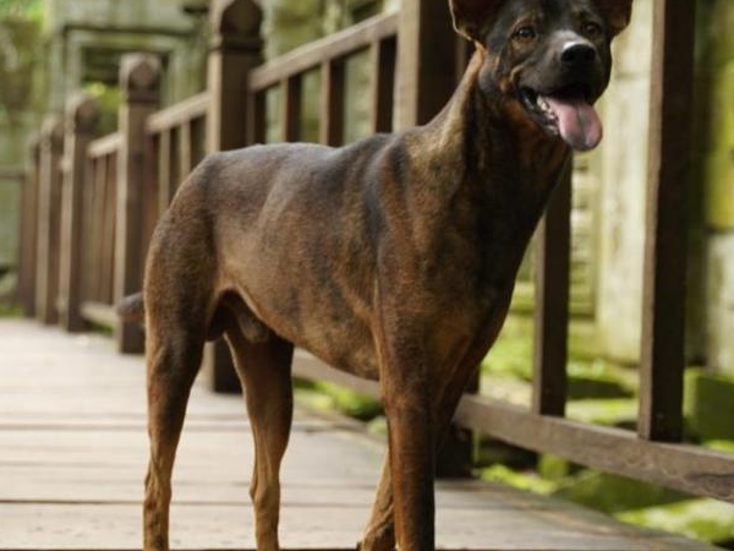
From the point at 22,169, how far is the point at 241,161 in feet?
31.1

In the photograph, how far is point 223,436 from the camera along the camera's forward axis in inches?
148

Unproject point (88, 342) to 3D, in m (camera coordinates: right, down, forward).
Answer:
(-1.38, 0.33, 7.56)

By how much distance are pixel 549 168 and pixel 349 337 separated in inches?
13.0

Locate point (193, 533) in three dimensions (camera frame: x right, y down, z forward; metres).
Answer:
(-0.27, 0.41, 2.43)

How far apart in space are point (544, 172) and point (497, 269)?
13cm

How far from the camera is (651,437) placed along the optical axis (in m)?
2.36

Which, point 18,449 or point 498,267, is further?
point 18,449

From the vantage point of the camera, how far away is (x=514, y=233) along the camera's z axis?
5.80 ft

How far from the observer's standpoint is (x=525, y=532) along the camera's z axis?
8.41 ft

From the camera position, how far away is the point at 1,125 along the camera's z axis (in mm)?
11867

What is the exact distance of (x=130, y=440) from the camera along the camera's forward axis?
3.69 m

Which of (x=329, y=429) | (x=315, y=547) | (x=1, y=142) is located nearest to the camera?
(x=315, y=547)

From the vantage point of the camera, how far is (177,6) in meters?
11.3

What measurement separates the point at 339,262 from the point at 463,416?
134 centimetres

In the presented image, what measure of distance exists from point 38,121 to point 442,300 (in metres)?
10.6

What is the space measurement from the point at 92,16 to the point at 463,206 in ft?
32.3

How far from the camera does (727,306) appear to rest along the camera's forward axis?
6026 mm

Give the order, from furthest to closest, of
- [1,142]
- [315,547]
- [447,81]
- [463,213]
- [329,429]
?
[1,142] > [329,429] > [447,81] > [315,547] > [463,213]

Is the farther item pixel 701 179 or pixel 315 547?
pixel 701 179

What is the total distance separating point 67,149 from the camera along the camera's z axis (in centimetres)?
895

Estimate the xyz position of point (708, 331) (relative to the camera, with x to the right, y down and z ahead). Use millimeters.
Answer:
(1363, 220, 6150)

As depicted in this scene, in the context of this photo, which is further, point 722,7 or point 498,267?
point 722,7
